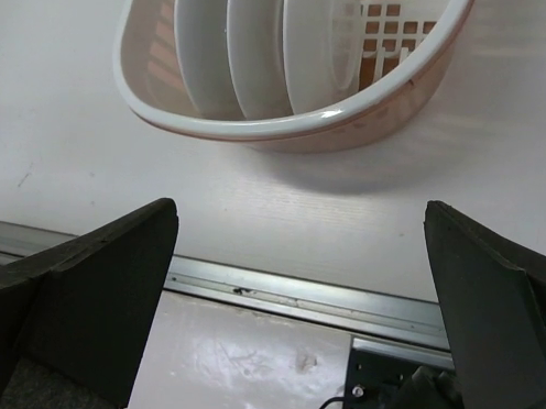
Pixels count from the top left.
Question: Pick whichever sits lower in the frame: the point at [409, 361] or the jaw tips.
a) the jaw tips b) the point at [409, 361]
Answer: b

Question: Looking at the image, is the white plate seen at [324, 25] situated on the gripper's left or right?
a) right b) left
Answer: a

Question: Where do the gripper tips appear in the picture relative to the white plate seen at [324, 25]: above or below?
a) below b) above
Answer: a

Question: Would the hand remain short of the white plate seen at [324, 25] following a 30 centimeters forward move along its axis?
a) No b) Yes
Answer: a

